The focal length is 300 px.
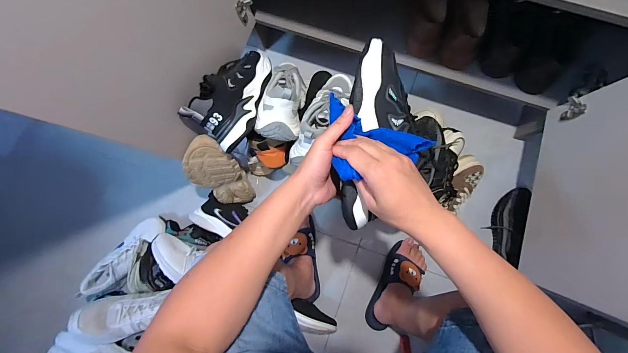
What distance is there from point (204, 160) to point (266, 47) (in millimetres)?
432

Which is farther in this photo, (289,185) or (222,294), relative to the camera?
(289,185)

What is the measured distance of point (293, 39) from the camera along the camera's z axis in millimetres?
891

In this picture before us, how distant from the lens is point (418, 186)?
1.105ft

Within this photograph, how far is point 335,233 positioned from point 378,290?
7.52 inches

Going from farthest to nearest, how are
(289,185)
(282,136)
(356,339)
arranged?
(356,339) → (282,136) → (289,185)

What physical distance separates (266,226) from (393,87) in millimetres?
260

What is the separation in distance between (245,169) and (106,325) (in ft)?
1.528

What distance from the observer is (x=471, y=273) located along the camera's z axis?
31.5 centimetres

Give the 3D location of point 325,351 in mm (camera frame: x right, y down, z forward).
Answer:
(32, 482, 817)

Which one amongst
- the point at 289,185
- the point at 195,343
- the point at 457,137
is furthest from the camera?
the point at 457,137

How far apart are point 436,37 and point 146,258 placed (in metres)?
0.811

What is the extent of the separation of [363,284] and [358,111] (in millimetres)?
577

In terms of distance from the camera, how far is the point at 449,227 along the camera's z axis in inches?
12.97

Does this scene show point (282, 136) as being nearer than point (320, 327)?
Yes

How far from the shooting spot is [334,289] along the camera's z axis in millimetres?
832

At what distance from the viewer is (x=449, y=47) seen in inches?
25.56

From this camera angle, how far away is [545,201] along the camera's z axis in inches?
24.44

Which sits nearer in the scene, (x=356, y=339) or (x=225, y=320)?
(x=225, y=320)

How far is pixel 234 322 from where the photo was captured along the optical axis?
0.337 m

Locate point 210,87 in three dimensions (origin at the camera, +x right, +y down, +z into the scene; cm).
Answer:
(-20.7, -17.9, 59.3)

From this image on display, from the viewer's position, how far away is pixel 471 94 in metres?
0.856

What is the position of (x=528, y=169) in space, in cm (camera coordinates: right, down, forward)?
(58.1, -1.8, 80.4)
